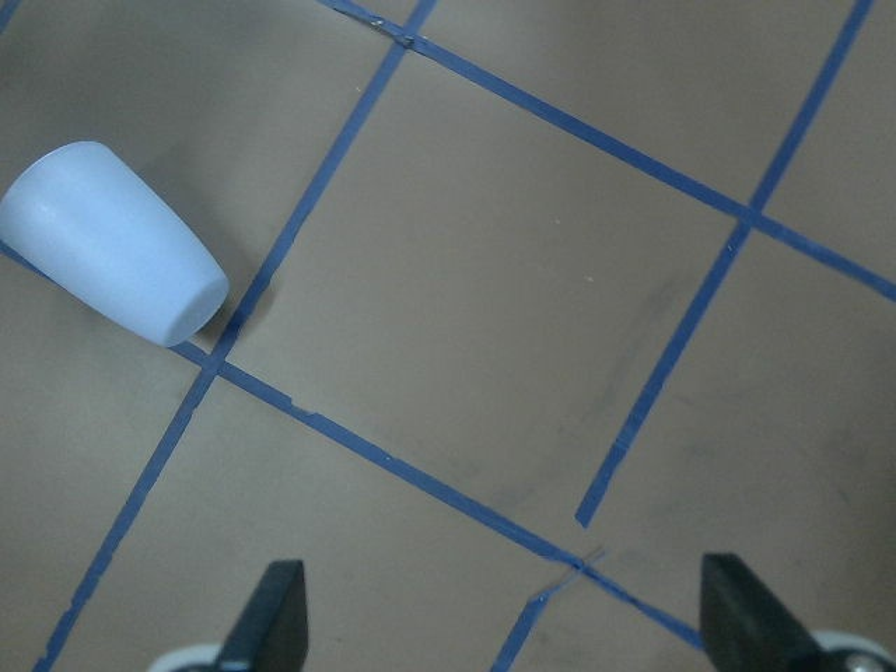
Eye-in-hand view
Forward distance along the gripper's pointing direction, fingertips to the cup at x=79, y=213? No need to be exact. Approximately 19 centimetres.
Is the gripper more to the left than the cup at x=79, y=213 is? Nope.
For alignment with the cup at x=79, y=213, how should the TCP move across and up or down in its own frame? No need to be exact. 21 centimetres left, 10 centimetres up.
